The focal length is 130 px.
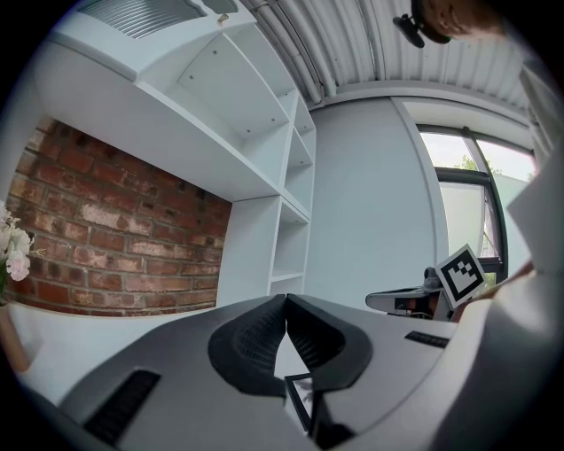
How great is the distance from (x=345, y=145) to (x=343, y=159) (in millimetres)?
165

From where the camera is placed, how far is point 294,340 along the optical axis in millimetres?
86

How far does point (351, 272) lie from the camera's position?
30.15 inches

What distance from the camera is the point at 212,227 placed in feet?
1.786

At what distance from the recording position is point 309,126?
767 mm

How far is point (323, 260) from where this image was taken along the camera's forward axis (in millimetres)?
876

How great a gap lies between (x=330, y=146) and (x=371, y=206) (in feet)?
2.219

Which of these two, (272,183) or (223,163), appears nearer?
(223,163)

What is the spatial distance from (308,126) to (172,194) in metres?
0.870

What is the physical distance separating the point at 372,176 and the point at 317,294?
0.929 m

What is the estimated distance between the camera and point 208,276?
51.8 cm

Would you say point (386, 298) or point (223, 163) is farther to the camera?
point (223, 163)

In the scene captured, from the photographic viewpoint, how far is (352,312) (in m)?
0.068

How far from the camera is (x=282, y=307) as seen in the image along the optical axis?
0.313 ft

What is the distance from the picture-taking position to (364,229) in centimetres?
79.0

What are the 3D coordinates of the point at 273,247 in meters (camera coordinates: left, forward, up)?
(0.025, 0.388, -0.065)

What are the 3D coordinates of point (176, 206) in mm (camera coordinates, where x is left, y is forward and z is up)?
(380, 408, 71)

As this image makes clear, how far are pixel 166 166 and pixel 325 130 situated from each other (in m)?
1.398

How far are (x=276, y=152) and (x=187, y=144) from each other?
307 millimetres

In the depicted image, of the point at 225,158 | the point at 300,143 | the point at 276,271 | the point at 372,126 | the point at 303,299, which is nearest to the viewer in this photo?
the point at 303,299

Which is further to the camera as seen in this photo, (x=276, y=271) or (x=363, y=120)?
(x=363, y=120)

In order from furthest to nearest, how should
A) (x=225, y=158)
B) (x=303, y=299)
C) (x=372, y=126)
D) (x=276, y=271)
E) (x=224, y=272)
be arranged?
(x=372, y=126)
(x=276, y=271)
(x=224, y=272)
(x=225, y=158)
(x=303, y=299)

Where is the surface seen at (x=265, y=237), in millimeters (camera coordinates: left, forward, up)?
(50, 407, -35)
